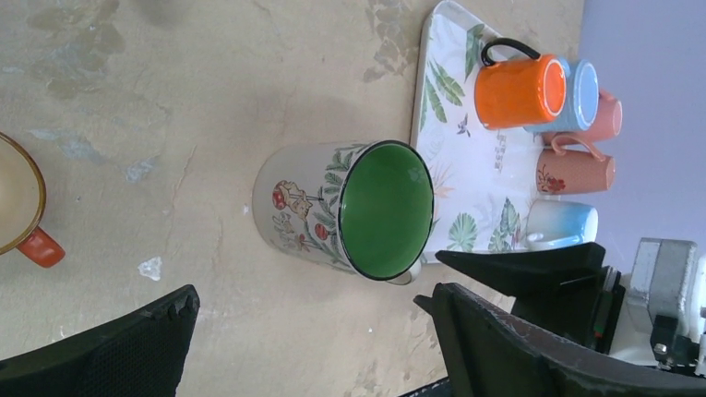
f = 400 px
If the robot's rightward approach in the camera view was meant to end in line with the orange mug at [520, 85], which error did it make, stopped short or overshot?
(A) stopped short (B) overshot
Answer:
A
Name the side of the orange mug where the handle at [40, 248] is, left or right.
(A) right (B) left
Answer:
B
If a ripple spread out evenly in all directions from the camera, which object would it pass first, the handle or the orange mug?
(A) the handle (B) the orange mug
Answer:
A
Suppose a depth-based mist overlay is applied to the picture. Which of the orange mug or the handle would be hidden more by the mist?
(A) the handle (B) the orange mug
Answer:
B
